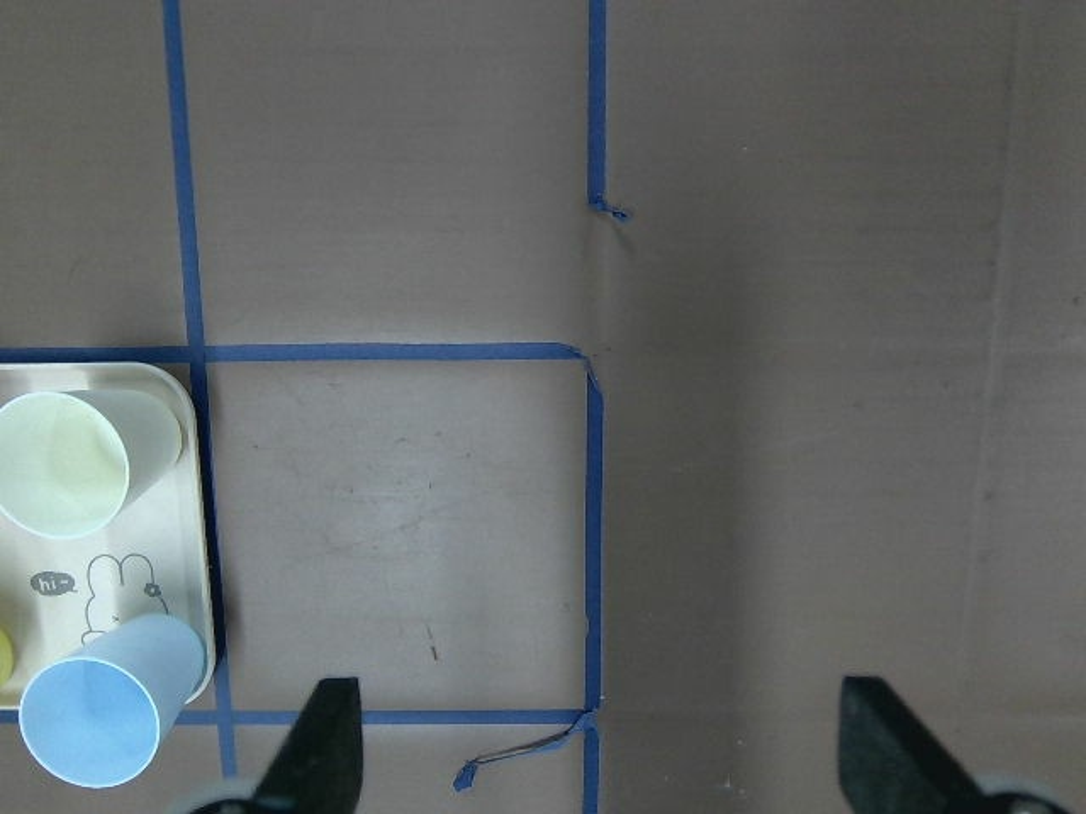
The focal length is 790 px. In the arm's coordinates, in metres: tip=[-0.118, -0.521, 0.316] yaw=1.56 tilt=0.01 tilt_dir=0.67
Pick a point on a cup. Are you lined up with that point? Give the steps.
Cup: at (99, 711)
Where the gripper would land: (568, 441)
Offset right in the image ≈ -0.283 m
Offset up in the image ≈ -0.152 m
Image right, in the arm's axes = (cos(yaw), sin(yaw)) = (cos(1.56), sin(1.56)) = (0.011, 1.000)
Image up, in the arm's axes = (-sin(yaw), cos(yaw)) = (-1.000, 0.011)
Move = offset right * image right + offset up * image up = -0.283 * (0.011, 1.000) + (-0.152) * (-1.000, 0.011) = (0.149, -0.285) m
Goal = tip + move = (-0.118, -0.521) + (0.149, -0.285) = (0.031, -0.806) m
Distance to move = sqrt(0.149^2 + (-0.285)^2) = 0.322 m
Lined up (within 0.02 m)? 0.322 >= 0.02, so no
